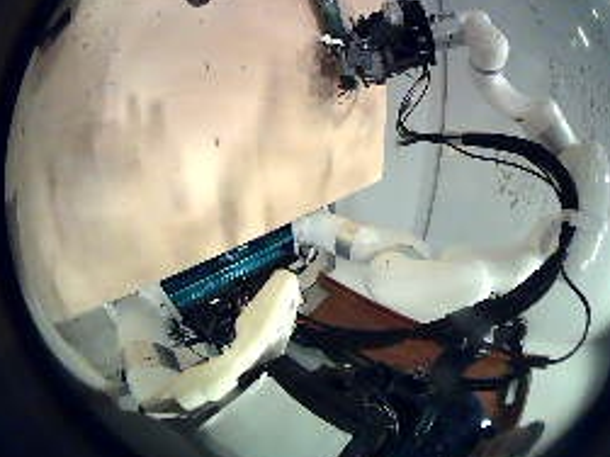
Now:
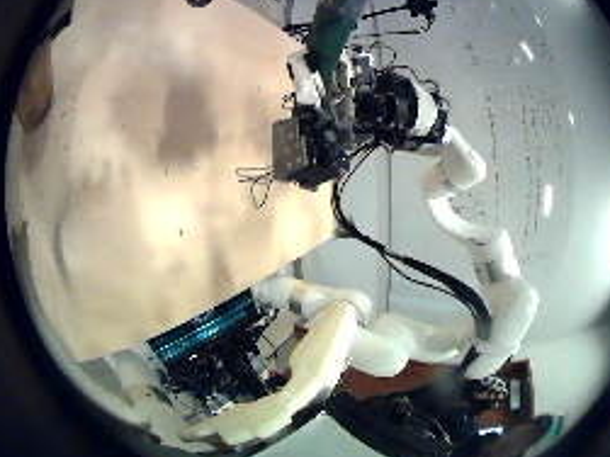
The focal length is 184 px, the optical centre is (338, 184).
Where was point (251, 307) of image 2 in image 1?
[290, 245]
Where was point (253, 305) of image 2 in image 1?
[292, 243]
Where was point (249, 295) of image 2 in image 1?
[289, 231]
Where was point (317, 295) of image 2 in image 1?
[369, 236]
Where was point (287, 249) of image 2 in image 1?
[336, 182]
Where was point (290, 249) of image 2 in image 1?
[339, 183]
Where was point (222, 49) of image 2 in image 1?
out of view
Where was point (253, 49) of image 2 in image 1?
out of view
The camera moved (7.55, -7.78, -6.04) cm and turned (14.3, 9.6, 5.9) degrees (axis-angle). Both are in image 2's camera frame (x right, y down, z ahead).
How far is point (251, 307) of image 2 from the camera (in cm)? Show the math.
Match in image 1: (290, 245)
Lens distortion: too large to triangulate
Depth by eye ≈ 44.3 cm
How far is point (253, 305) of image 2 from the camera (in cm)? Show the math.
Match in image 1: (292, 243)
Lens distortion: too large to triangulate
Depth by eye ≈ 44.9 cm
